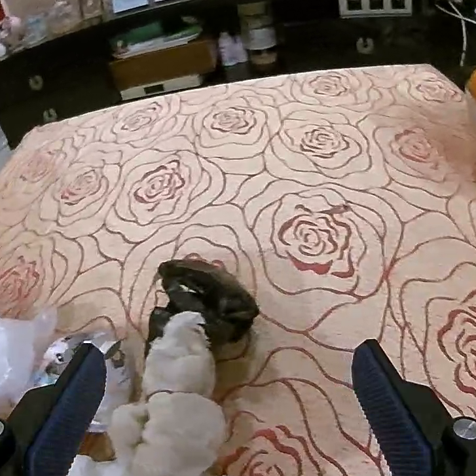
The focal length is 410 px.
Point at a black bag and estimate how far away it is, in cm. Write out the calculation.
Position in the image: (194, 285)
Endpoints: (168, 301), (258, 309)
Apparent size = sqrt((258 - 168)**2 + (309 - 301)**2) = 90 px
Real size ~ 5.1 cm
Distance = focal length * real size / apparent size = 410 * 5.1 / 90 = 23.2 cm
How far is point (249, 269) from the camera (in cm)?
28.6
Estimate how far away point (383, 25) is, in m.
1.039
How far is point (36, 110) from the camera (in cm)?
131.6
